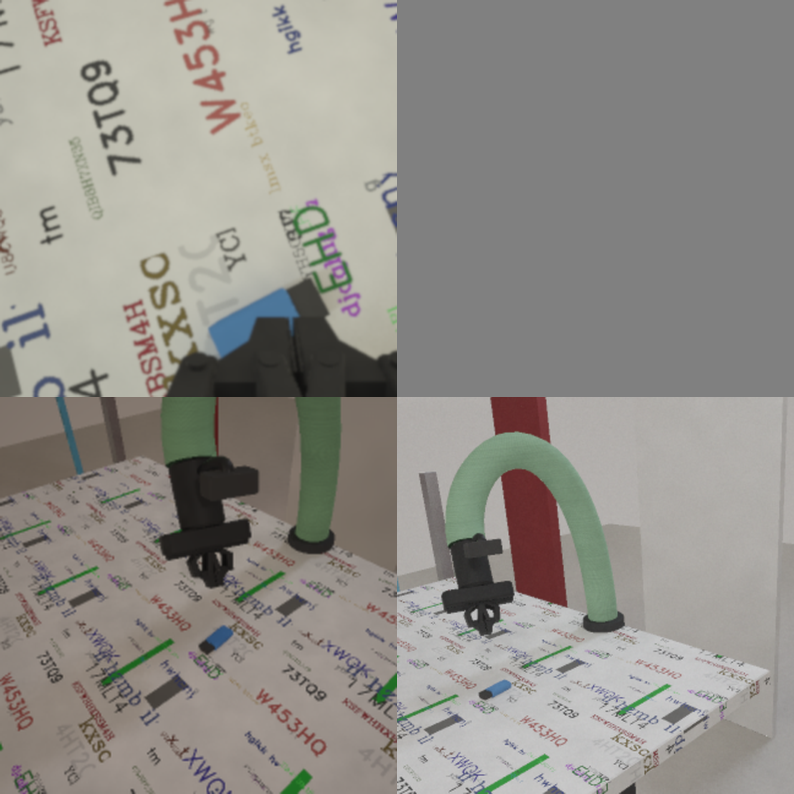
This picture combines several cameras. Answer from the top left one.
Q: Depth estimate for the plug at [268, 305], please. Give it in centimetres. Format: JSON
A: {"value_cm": 21.1}
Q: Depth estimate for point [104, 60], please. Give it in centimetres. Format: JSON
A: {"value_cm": 25.8}
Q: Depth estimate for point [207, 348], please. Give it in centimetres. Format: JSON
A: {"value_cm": 22.2}
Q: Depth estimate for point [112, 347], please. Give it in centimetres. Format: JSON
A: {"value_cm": 22.6}
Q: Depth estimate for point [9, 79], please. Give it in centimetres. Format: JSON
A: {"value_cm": 26.0}
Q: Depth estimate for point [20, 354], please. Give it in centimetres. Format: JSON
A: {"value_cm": 23.0}
